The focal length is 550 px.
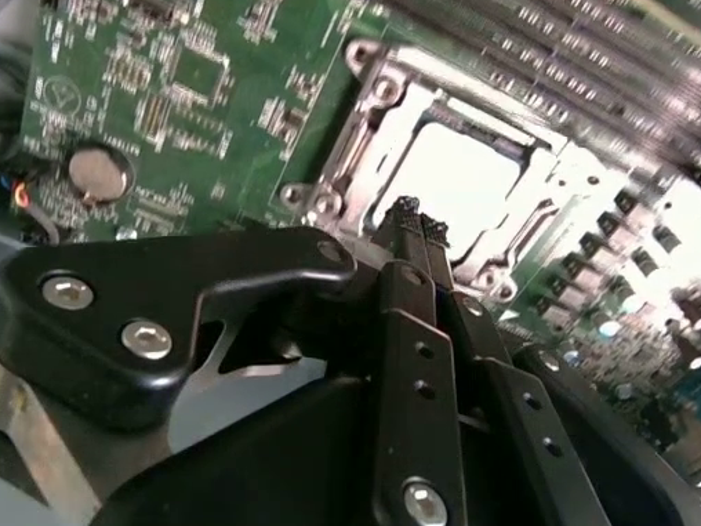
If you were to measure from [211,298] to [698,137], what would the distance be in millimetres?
177

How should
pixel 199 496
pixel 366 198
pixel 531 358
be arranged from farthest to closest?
1. pixel 366 198
2. pixel 531 358
3. pixel 199 496

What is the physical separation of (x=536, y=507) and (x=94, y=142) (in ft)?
0.613

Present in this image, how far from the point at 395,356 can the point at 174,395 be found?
0.034 metres

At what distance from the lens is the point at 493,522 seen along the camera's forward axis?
72mm

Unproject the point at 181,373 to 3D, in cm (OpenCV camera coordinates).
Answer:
(-2.2, 1.4, 7.1)

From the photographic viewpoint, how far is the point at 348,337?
0.114m

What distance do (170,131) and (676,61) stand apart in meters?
0.169

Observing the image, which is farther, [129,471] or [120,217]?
[120,217]

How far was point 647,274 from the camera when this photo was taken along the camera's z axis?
8.20 inches

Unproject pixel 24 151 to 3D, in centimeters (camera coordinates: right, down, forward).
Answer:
(-11.8, -4.0, 20.1)

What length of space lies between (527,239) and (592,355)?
0.073 metres

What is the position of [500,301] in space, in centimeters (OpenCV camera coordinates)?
(6.3, 1.6, 22.7)

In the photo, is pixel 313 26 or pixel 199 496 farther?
pixel 313 26

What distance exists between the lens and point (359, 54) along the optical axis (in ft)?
0.586

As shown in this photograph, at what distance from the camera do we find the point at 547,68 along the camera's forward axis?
6.86 inches

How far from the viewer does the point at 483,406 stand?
9.3 cm

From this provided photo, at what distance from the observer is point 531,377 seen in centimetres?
10.0

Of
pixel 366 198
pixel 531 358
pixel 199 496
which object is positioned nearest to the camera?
pixel 199 496

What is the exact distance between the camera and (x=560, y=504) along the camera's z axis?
0.069m

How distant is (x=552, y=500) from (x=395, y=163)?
0.449 feet

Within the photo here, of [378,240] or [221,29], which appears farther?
[221,29]

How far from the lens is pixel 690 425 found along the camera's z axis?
0.802ft
